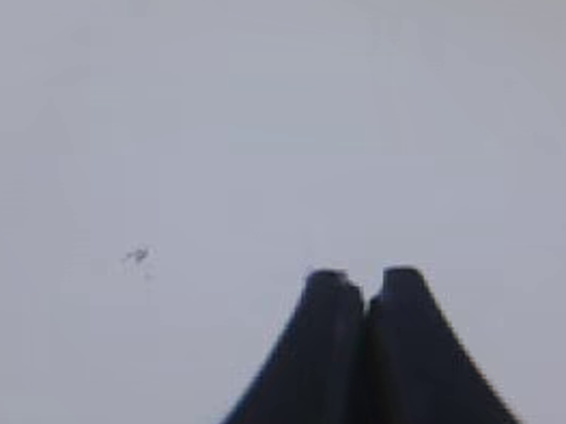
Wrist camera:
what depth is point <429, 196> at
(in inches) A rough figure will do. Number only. 15
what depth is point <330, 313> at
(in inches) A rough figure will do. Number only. 4
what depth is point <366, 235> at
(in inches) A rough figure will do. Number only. 15
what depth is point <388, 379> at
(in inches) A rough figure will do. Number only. 4
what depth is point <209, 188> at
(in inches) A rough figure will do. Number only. 15
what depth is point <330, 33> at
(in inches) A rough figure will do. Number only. 17
